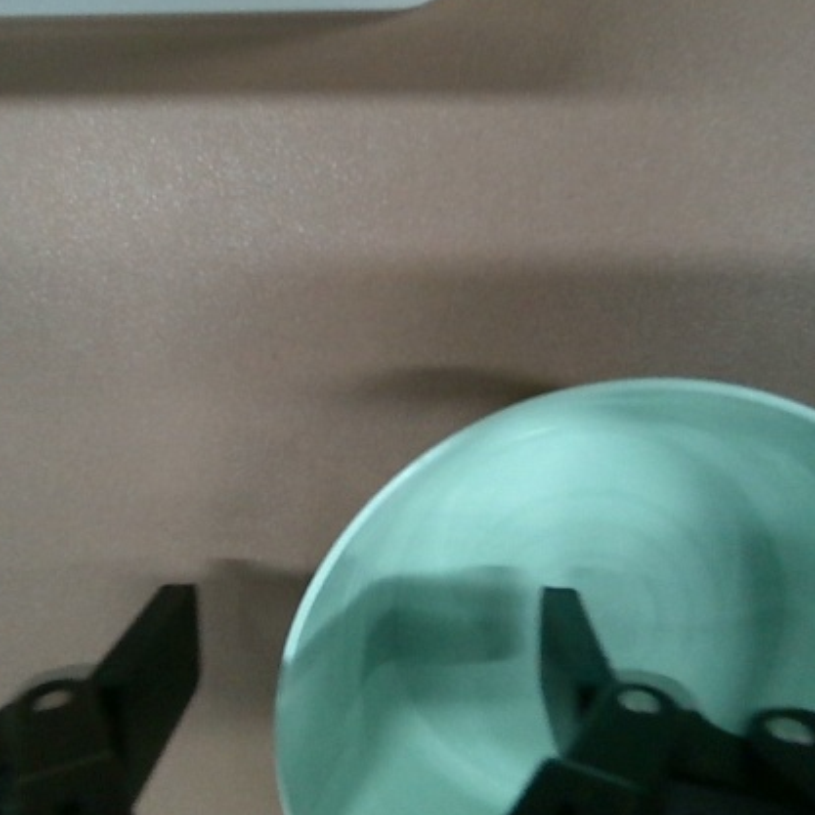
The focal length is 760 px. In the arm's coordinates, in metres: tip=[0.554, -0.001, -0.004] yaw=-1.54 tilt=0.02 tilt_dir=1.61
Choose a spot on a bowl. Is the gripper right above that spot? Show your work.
Bowl: at (720, 548)
Going straight down, the gripper lands at: (367, 646)
Error right in the image ≈ 0.076 m
Error up in the image ≈ 0.022 m
Image right, in the arm's axes = (cos(yaw), sin(yaw)) = (cos(-1.54), sin(-1.54)) = (0.031, -1.000)
Image up, in the arm's axes = (-sin(yaw), cos(yaw)) = (1.000, 0.031)
Move = error right × image right + error up × image up = 0.076 × (0.031, -1.000) + 0.022 × (1.000, 0.031) = (0.024, -0.075) m
Goal = tip + move = (0.554, -0.001) + (0.024, -0.075) = (0.578, -0.076) m
Distance to move = √(0.024² + (-0.075)²) = 0.079 m
Lined up (within 0.02 m)? 0.079 ≥ 0.02, so no
